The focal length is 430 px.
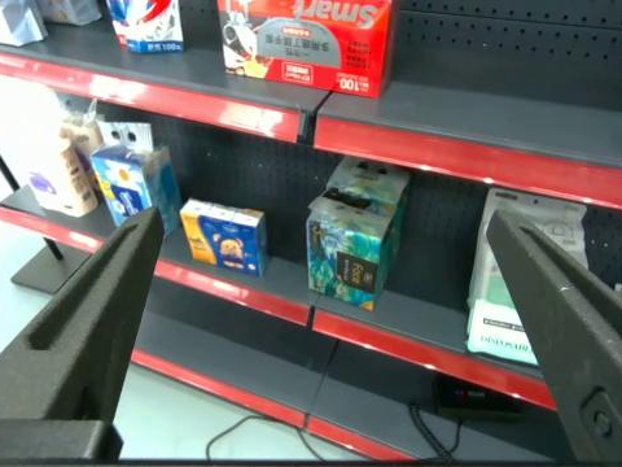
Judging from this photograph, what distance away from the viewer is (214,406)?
112.0 centimetres

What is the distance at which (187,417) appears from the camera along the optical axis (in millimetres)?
1103

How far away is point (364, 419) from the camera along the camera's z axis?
997 millimetres

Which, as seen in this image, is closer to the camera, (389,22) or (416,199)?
(389,22)

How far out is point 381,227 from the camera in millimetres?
688

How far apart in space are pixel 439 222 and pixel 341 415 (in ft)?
1.670

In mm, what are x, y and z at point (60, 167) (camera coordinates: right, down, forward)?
(-530, -138, 875)

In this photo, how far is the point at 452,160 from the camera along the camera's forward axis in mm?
498

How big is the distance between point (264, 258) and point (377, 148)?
400 millimetres

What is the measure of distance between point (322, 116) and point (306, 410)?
74.0 centimetres

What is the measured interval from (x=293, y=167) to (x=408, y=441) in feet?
2.227

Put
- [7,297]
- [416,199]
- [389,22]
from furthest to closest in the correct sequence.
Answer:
[7,297]
[416,199]
[389,22]

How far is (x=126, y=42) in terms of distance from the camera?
2.236 ft

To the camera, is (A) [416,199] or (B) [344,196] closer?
(B) [344,196]

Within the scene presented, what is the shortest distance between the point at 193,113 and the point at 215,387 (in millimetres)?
730

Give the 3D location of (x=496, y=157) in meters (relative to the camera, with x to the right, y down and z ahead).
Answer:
(0.210, -0.085, 0.483)

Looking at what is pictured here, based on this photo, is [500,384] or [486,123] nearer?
[486,123]

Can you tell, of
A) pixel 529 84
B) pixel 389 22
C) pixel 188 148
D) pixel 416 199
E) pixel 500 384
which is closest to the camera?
pixel 389 22

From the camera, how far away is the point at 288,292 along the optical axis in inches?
32.34

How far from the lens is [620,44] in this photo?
2.049ft

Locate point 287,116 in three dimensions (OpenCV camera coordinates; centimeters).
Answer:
(-3.1, -15.1, 55.0)

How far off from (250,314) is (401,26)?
813 millimetres

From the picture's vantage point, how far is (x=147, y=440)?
1.063 metres
